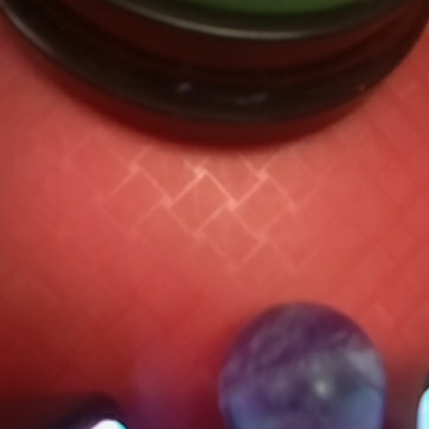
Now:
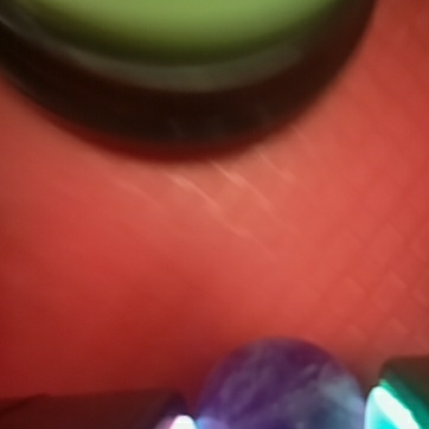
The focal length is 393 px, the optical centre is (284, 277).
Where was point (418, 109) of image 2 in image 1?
out of view
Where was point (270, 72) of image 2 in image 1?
[324, 49]
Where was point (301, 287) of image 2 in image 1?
hidden
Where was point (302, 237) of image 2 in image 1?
[332, 252]
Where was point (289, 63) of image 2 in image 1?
[347, 42]
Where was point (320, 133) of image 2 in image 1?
[362, 137]
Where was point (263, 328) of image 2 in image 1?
hidden
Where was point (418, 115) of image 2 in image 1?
out of view
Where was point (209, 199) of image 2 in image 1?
[230, 197]
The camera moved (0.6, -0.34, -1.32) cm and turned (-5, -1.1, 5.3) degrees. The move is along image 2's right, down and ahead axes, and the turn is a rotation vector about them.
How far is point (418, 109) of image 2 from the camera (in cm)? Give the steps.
Same point in image 1: out of view, so can't triangulate
Depth ~ 9.4 cm
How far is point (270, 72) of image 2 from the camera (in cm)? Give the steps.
Same point in image 1: (324, 49)
Lens distortion: too large to triangulate
Depth ~ 6.6 cm
